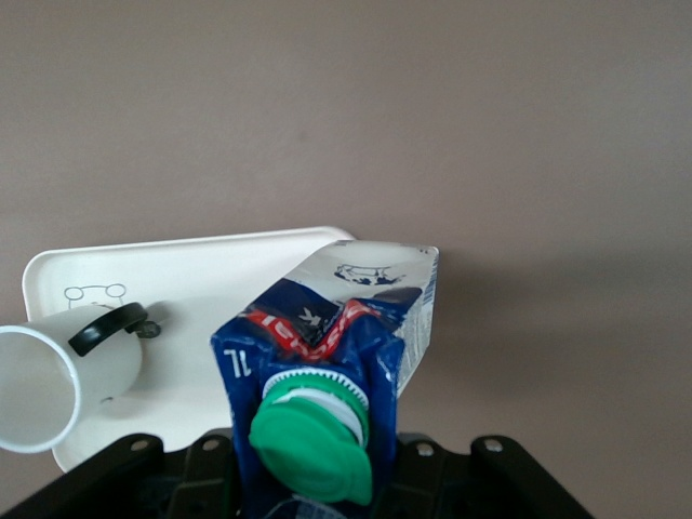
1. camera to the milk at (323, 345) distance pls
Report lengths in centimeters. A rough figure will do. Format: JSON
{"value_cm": 11}
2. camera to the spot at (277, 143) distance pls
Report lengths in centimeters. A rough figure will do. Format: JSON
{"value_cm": 35}
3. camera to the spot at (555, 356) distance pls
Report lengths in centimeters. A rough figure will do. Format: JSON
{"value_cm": 35}
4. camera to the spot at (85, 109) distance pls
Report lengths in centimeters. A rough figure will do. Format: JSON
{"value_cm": 36}
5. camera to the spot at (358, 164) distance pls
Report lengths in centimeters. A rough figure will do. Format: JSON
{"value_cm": 34}
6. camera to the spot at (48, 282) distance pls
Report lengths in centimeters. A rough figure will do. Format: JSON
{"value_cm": 38}
